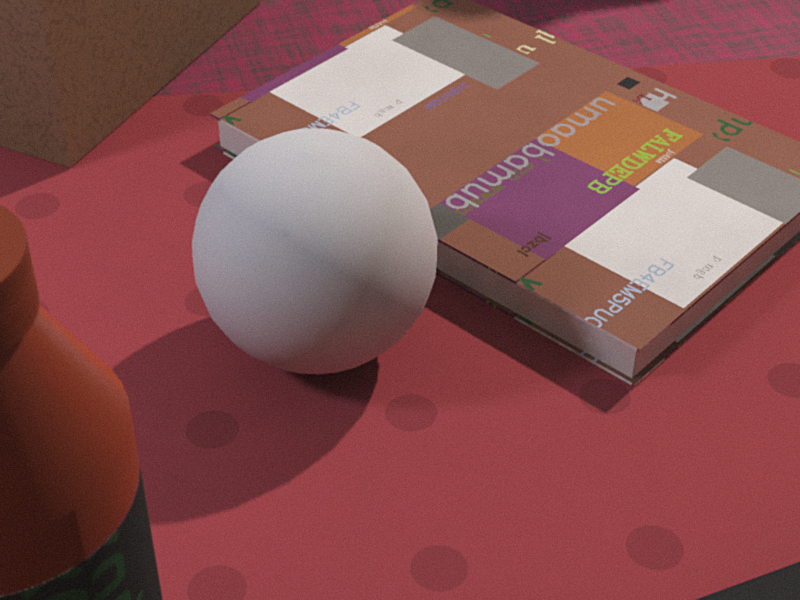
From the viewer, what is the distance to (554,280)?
410 millimetres

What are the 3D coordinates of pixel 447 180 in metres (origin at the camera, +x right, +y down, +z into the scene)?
(0.015, -0.038, 0.447)

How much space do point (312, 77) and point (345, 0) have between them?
8.3cm

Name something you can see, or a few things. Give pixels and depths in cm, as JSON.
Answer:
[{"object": "ball", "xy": [314, 251], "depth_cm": 35.5}]

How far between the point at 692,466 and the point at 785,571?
0.157 ft

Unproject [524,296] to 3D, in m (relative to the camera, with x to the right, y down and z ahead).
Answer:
(0.036, -0.001, 0.412)

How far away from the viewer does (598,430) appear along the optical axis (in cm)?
38.3

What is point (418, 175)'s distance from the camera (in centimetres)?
44.9

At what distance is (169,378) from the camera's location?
39.8 cm

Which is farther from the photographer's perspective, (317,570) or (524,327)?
(524,327)

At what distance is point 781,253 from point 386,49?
0.159 m

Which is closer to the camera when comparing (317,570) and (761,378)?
(317,570)

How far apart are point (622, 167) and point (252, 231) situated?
0.146m

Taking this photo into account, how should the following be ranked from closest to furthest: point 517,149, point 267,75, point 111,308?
point 111,308
point 517,149
point 267,75

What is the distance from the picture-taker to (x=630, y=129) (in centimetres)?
46.9

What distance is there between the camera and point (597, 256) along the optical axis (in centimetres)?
41.8

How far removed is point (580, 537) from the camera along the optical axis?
0.355 meters

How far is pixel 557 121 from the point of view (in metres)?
0.473
